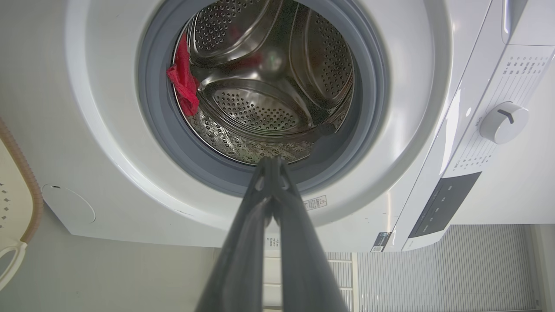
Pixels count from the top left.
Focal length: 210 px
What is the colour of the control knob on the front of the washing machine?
White
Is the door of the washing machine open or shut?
Open
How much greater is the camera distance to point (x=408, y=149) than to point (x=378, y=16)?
Approximately 8 cm.
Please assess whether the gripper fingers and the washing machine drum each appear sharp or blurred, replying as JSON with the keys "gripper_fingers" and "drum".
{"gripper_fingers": "blurred", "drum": "sharp"}
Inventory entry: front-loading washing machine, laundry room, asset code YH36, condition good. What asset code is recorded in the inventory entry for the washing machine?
YH36
